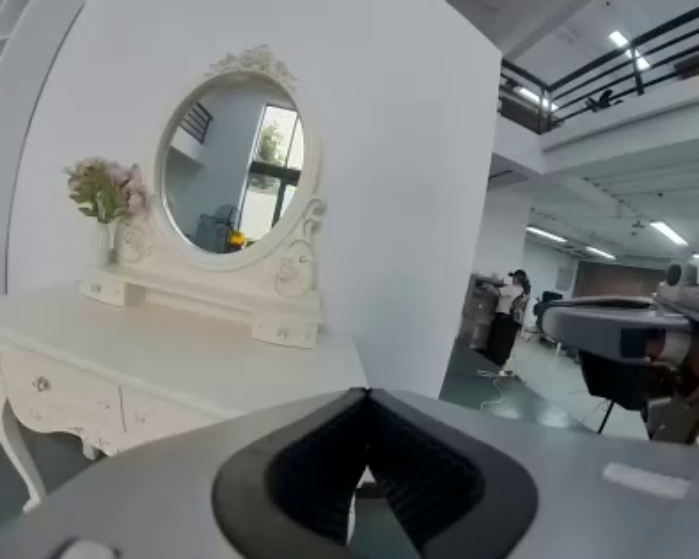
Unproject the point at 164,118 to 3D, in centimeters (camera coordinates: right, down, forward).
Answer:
(-56.0, -47.8, 63.2)

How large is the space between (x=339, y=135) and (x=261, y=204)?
325 mm

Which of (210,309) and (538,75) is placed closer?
(210,309)

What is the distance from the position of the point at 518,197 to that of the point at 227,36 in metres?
4.176

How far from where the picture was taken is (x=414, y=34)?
738 millimetres

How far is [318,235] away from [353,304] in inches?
9.93

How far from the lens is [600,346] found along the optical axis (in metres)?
0.130

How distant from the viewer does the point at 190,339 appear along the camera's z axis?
0.555 metres

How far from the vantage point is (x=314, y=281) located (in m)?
0.821

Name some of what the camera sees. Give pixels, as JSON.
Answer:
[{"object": "drawers", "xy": [57, 394]}]

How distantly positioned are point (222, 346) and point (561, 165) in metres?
3.507

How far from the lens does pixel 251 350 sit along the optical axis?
59.5cm

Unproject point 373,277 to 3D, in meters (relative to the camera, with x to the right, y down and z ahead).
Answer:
(0.078, -0.006, 0.871)

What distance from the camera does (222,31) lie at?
63.0 cm

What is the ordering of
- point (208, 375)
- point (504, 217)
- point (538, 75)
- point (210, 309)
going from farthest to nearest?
1. point (504, 217)
2. point (538, 75)
3. point (210, 309)
4. point (208, 375)

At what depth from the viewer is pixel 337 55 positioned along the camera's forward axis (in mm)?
717

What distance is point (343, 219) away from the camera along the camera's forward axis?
82.0cm

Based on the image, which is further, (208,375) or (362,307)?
(362,307)
